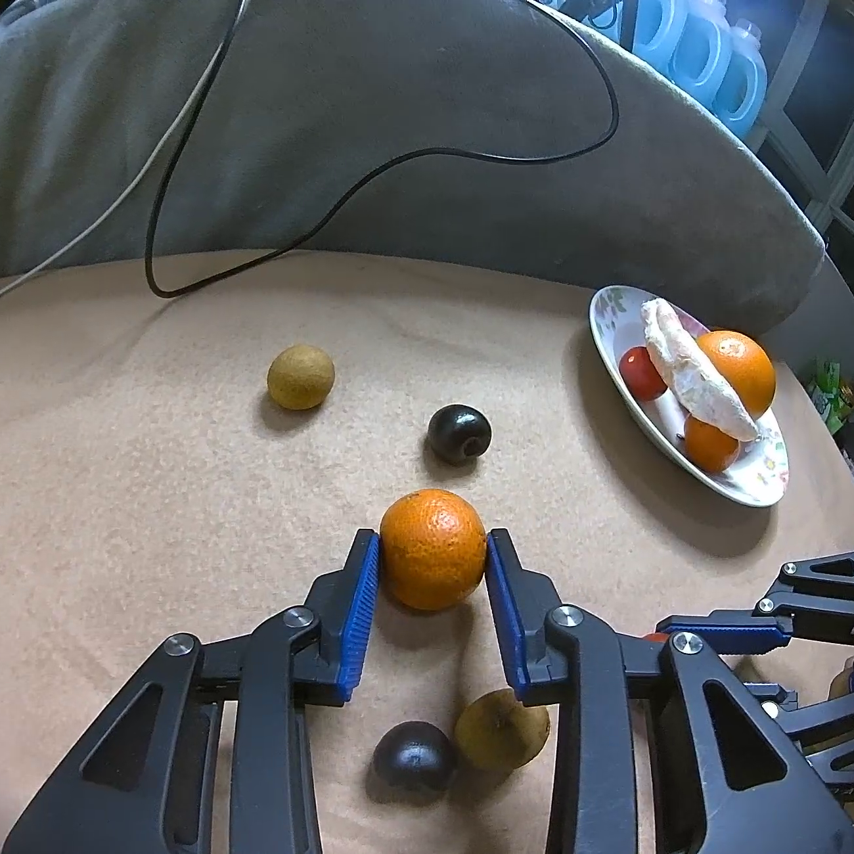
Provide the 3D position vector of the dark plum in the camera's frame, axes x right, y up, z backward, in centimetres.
(1.0, 0.1, -15.0)
